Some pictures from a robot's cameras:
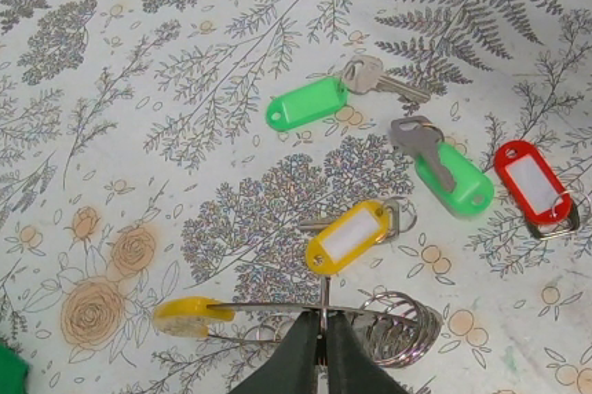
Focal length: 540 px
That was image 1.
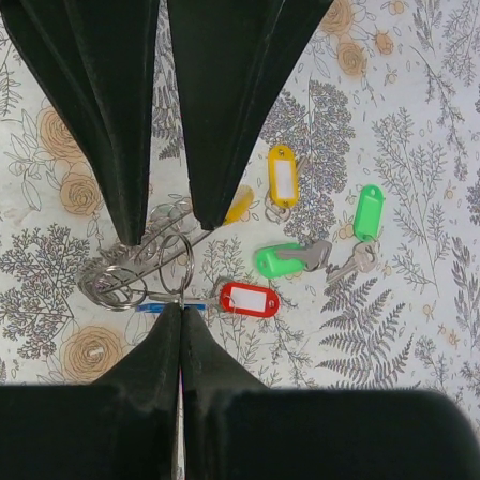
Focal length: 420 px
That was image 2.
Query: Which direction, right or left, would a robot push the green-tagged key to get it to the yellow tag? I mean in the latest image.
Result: left
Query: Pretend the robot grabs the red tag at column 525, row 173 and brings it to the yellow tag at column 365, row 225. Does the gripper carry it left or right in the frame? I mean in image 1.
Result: left
